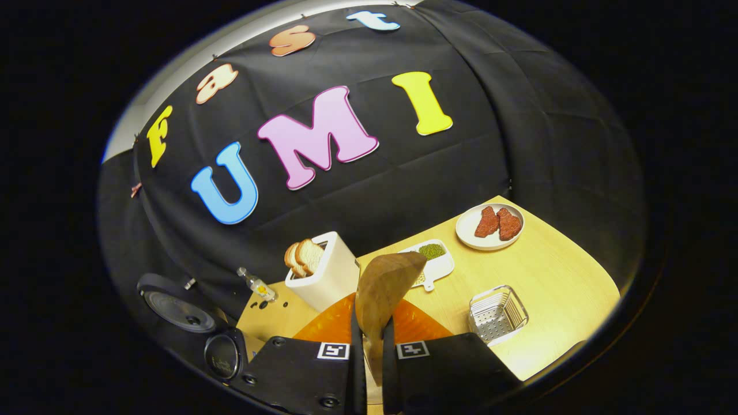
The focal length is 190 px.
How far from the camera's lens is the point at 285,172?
1.981 feet

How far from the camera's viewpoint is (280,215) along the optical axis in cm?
66.5

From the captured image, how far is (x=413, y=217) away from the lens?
2.424 feet

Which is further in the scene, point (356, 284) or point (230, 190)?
point (230, 190)

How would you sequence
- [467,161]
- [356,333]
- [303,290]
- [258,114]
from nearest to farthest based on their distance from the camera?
[356,333], [303,290], [258,114], [467,161]

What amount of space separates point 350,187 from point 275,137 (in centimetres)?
34.9

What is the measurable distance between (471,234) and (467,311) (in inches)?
10.64

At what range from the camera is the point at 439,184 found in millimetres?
702

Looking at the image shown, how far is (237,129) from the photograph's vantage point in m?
0.51

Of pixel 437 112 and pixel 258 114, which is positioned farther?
pixel 437 112

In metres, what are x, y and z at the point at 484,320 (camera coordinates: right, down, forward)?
(0.212, 0.229, 0.235)

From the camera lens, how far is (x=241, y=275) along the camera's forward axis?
0.55m

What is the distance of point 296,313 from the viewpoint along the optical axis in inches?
19.61

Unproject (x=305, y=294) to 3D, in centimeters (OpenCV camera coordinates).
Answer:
(-16.1, 23.6, 40.1)

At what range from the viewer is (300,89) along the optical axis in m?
0.49

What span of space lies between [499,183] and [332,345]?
96.7 centimetres

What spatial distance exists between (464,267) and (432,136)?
0.53 metres

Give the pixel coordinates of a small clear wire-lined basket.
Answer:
[497, 314]
